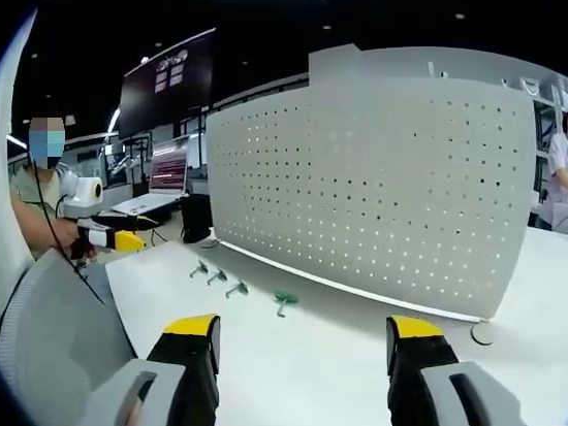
Of the spot at pixel (178, 160) and the spot at pixel (350, 316), the shallower in depth is the spot at pixel (350, 316).
The spot at pixel (453, 63) has a depth from the camera of 1.534 m.
The distance from the camera to the spot at pixel (231, 151) minus the distance to the spot at pixel (398, 207) comes out to 0.209 m.
The nearer to the camera, of the spot at pixel (402, 249) and the spot at pixel (144, 71), is the spot at pixel (402, 249).
Straight-line distance, the spot at pixel (144, 71) to the spot at pixel (350, 316): 1.163 m.
The distance from the spot at pixel (231, 151) to the spot at pixel (453, 63) is 2.886 m.
